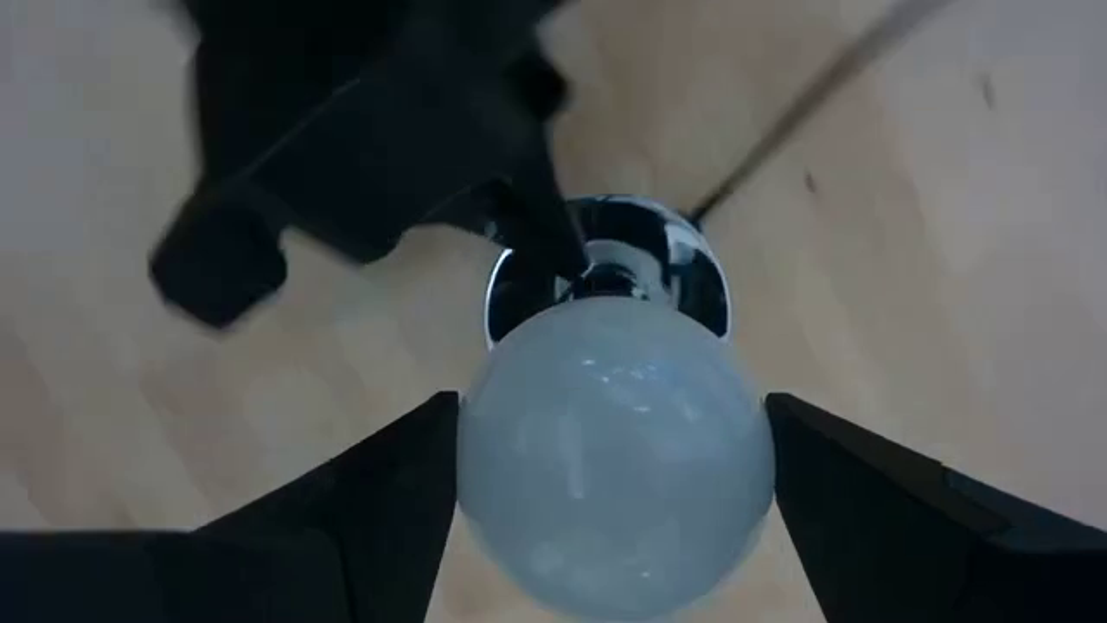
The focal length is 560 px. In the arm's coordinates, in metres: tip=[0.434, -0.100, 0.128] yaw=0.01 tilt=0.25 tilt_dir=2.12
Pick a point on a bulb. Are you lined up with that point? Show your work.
Bulb: pixel (616, 442)
Going straight down, the gripper lands at: (611, 409)
Error right in the picture ≈ 0.002 m
Error up in the picture ≈ 0.001 m
Picture right, in the arm's axes = (cos(yaw), sin(yaw)) = (cos(0.01), sin(0.01)) = (1.000, 0.010)
Picture up, in the arm's axes = (-sin(yaw), cos(yaw)) = (-0.010, 1.000)
Move = error right × picture right + error up × picture up = 0.002 × (1.000, 0.010) + 0.001 × (-0.010, 1.000) = (0.002, 0.001) m
New position = tip + move = (0.434, -0.100) + (0.002, 0.001) = (0.436, -0.099) m
Length of the move = √(0.002² + 0.001²) = 0.002 m
Lined up (within 0.02 m)? 0.002 < 0.02, so yes
